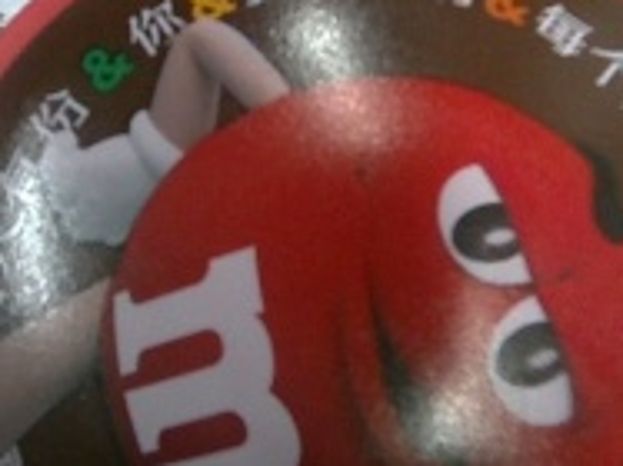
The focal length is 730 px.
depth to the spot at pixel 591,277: 3in.
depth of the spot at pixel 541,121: 3in.
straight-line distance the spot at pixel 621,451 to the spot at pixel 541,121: 1in.
